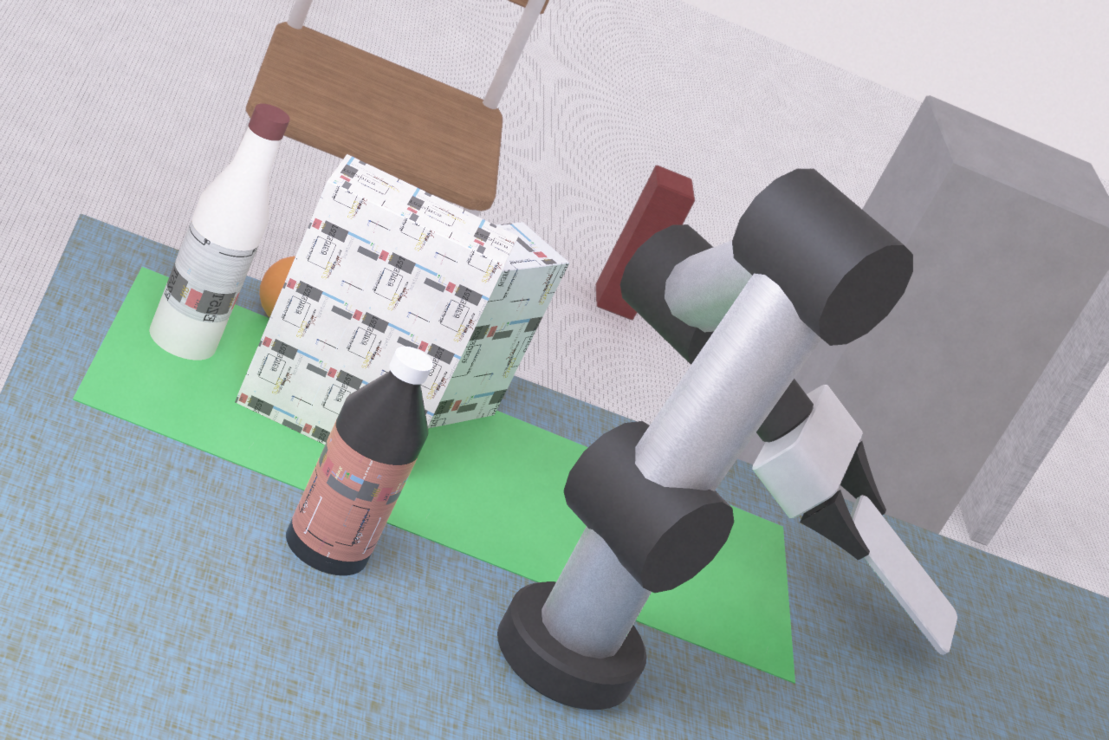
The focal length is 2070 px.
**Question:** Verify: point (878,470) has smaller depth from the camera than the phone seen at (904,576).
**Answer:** Nope.

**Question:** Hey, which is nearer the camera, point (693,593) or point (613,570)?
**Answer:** Point (613,570).

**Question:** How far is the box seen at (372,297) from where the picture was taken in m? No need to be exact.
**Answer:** About 1.7 m.

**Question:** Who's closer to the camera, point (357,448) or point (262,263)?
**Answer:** Point (357,448).

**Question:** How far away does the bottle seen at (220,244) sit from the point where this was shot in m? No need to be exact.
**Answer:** About 1.7 m.

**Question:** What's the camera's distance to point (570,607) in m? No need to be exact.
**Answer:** About 1.6 m.

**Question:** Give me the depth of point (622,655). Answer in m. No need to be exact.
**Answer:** About 1.6 m.

